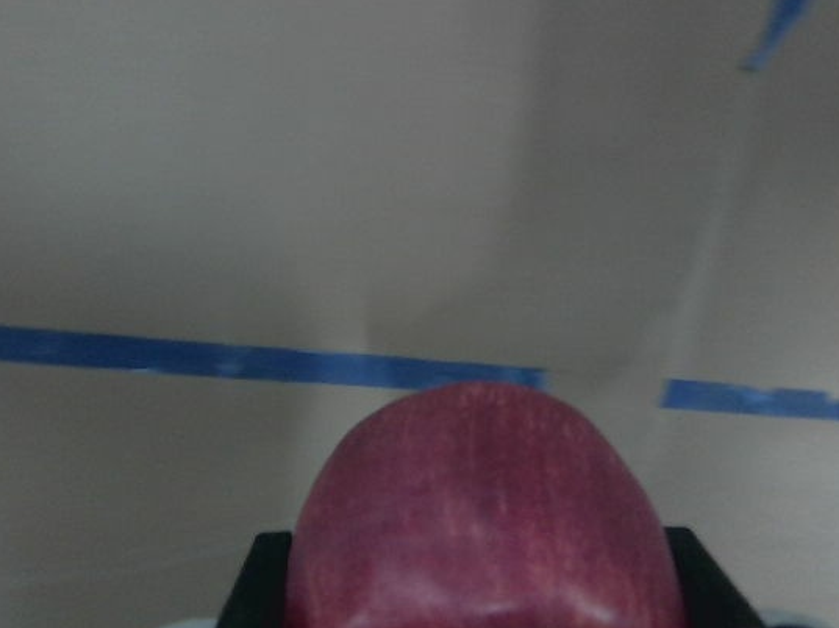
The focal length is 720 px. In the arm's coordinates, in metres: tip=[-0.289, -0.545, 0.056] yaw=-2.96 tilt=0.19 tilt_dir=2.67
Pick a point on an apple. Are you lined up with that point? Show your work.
Apple: pixel (477, 533)
Where the gripper would land: (469, 557)
Gap right in the image ≈ -0.003 m
Gap up in the image ≈ 0.018 m
Image right, in the arm's axes = (cos(yaw), sin(yaw)) = (cos(-2.96), sin(-2.96)) = (-0.984, -0.181)
Image up, in the arm's axes = (-sin(yaw), cos(yaw)) = (0.181, -0.984)
Move = gap right * image right + gap up * image up = -0.003 * (-0.984, -0.181) + 0.018 * (0.181, -0.984) = (0.006, -0.017) m
New position = tip + move = (-0.289, -0.545) + (0.006, -0.017) = (-0.283, -0.562) m
Distance to move = sqrt(0.006^2 + (-0.017)^2) = 0.018 m
Lined up (within 0.02 m)? 0.018 < 0.02, so yes
